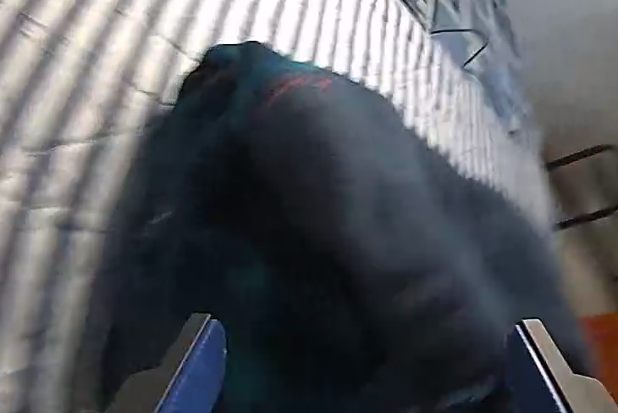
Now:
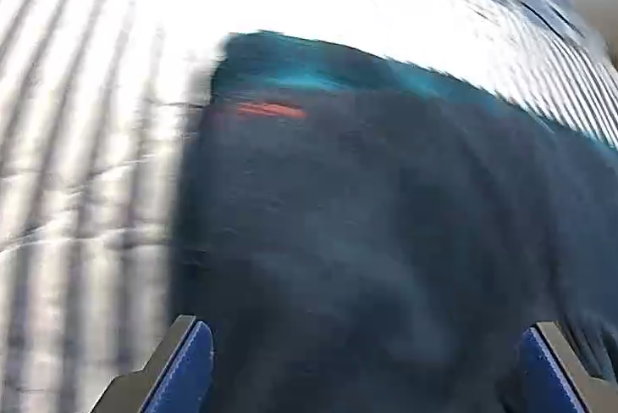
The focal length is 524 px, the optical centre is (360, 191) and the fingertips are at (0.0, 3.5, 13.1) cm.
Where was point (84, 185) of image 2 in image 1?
[43, 151]
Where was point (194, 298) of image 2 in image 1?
[137, 288]
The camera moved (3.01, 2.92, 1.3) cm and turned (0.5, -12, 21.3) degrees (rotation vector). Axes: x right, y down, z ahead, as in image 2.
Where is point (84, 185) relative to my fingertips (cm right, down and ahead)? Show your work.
Match in image 1: (43, 151)
Lens distortion: too large to triangulate
Depth by eye ~ 20.1 cm
Right of the camera ~ -11.8 cm
Down from the camera ~ -0.2 cm
From the fingertips = (right, down, depth) - fingertips = (-11.8, -0.2, 20.1) - (0.0, 3.5, 13.1) = (-11.8, -3.7, 7.0) cm
Would the fingertips close on that exact spot? no
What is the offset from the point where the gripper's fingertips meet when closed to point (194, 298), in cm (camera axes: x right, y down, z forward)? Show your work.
Match in image 1: (137, 288)
Lens distortion: too large to triangulate
Depth by eye ~ 17.8 cm
Right of the camera ~ -6.0 cm
Down from the camera ~ 3.8 cm
From the fingertips = (right, down, depth) - fingertips = (-6.0, 3.8, 17.8) - (0.0, 3.5, 13.1) = (-6.0, 0.3, 4.7) cm
Would the fingertips close on that exact spot? no
